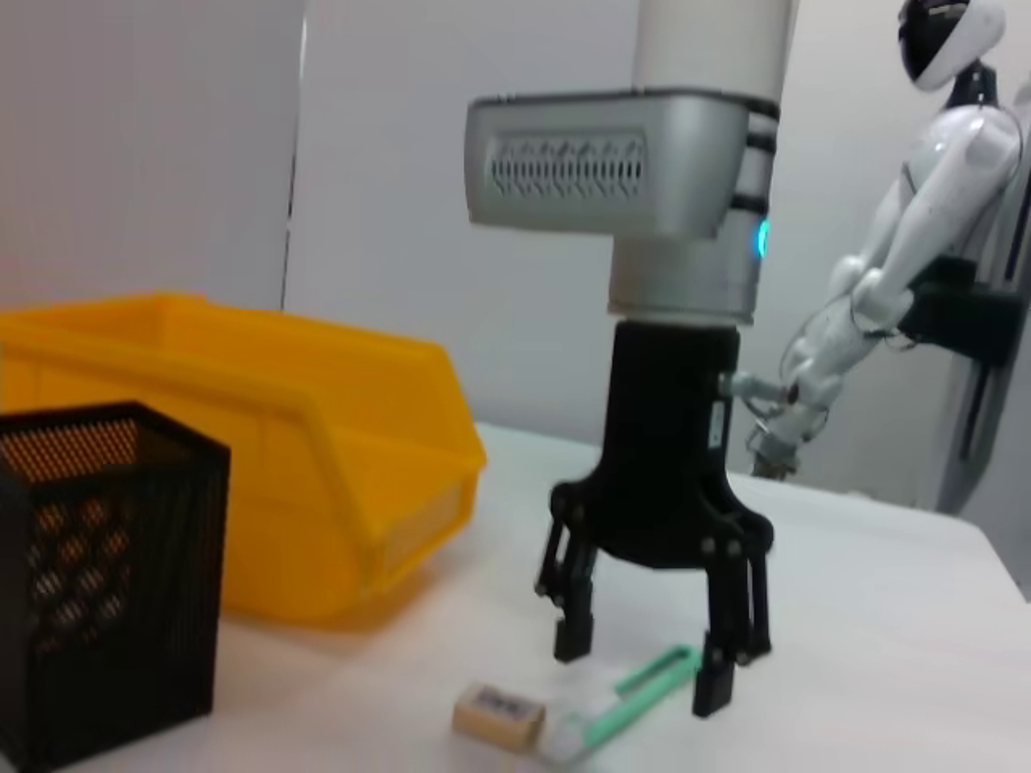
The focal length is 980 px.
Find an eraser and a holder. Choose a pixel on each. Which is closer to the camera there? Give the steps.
Eraser: pixel (496, 715), depth ~ 38.4 cm
Holder: pixel (102, 582), depth ~ 33.0 cm
Comparison: 33.0 < 38.4
Answer: holder
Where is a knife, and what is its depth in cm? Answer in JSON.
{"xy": [621, 706], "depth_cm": 40.8}
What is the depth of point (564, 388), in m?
0.852
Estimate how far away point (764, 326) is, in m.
2.431
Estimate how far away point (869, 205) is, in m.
2.315
